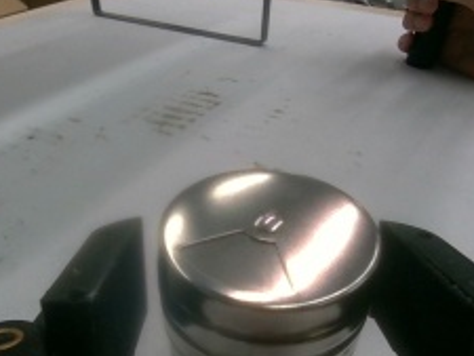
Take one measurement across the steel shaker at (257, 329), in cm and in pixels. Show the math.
True size ≈ 3.2 cm
Endpoints: (167, 327), (356, 333)
Apparent size = sqrt((356 - 167)^2 + (333 - 327)^2) = 189 px
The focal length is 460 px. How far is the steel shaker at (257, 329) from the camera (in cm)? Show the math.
Depth = focal length * true size / apparent size = 460 * 3.2 / 189 = 7.8 cm
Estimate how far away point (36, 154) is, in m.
0.257
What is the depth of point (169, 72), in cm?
36.2
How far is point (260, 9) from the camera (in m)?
0.516
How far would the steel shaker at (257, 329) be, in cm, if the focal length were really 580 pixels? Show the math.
Depth = focal length * true size / apparent size = 580 * 3.2 / 189 = 9.8 cm
